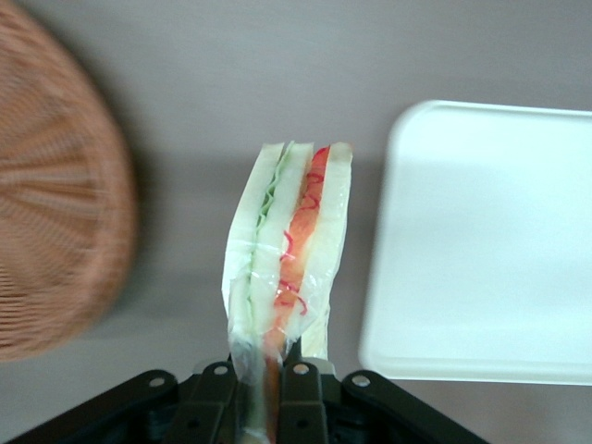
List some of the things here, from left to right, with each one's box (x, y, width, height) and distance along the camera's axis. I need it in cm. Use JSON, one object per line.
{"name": "brown wicker basket", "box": [0, 0, 136, 361], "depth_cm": 29.8}
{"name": "white tray", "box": [360, 102, 232, 283], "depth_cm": 33.2}

